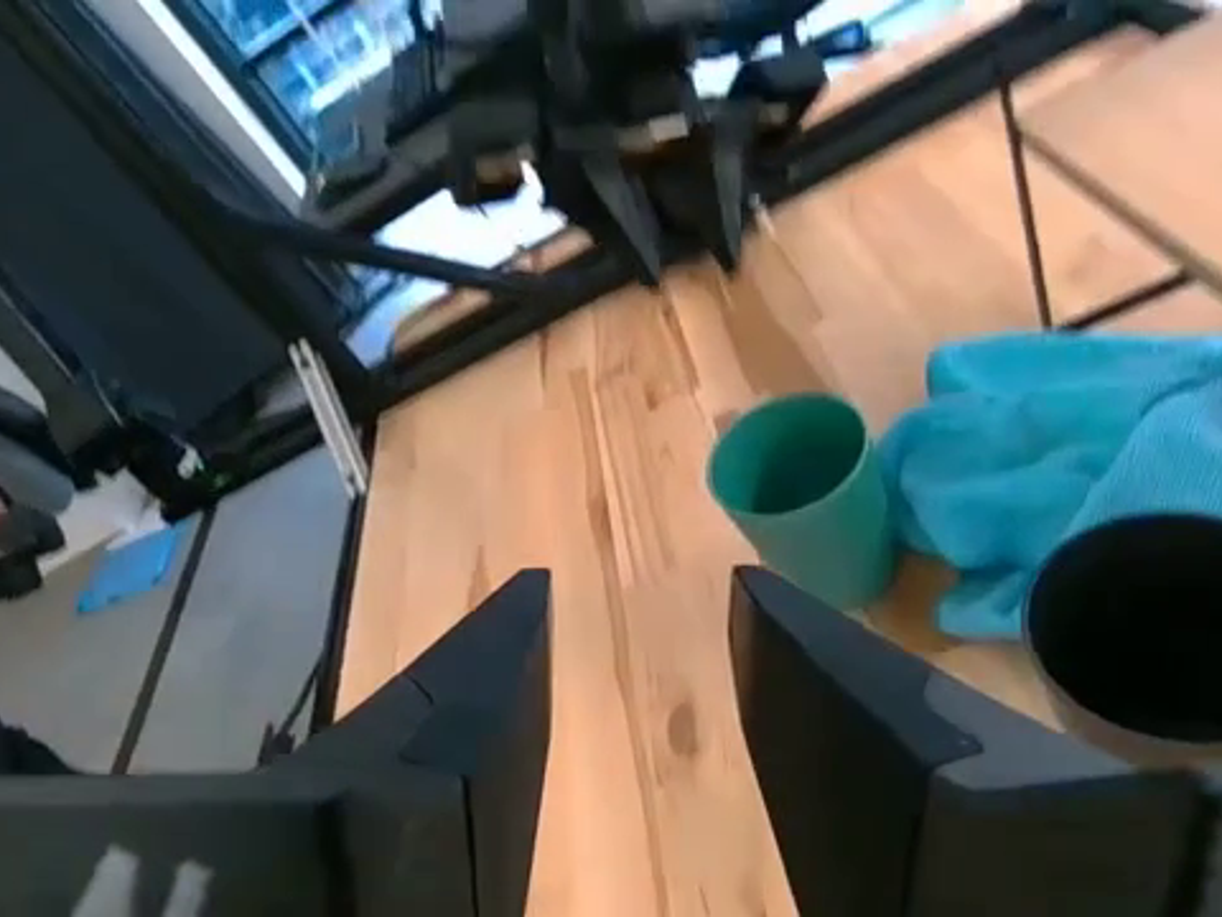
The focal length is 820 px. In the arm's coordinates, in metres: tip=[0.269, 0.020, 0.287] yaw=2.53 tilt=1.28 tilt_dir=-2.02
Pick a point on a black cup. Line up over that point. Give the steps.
Black cup: at (1182, 635)
Where the gripper would land: below the image
Error right in the image ≈ 0.105 m
Error up in the image ≈ 0.101 m
Image right, in the arm's axes = (cos(yaw), sin(yaw)) = (cos(2.53), sin(2.53)) = (-0.819, 0.574)
Image up, in the arm's axes = (-sin(yaw), cos(yaw)) = (-0.574, -0.819)
Move = error right * image right + error up * image up = 0.105 * (-0.819, 0.574) + 0.101 * (-0.574, -0.819) = (-0.144, -0.022) m
Goal = tip + move = (0.269, 0.020) + (-0.144, -0.022) = (0.125, -0.002) m
Distance to move = sqrt((-0.144)^2 + (-0.022)^2) = 0.146 m
Lined up before moving (within 0.02 m)? 0.146 >= 0.02, so no
